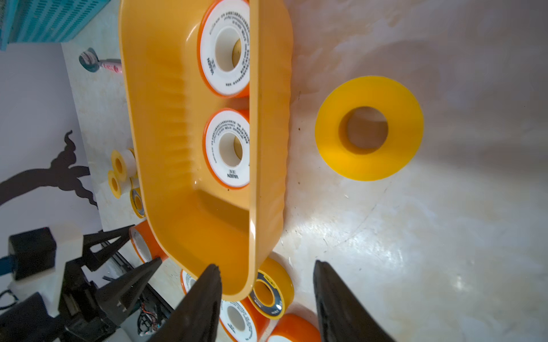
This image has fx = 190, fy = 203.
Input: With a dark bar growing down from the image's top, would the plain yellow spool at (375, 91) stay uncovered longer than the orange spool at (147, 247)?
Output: no
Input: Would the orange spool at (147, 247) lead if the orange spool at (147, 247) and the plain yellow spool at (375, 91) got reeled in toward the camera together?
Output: no
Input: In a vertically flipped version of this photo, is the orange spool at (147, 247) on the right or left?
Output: left
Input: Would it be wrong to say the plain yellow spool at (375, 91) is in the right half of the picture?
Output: no
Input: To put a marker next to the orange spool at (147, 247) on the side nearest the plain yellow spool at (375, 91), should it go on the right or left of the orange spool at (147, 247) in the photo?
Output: right
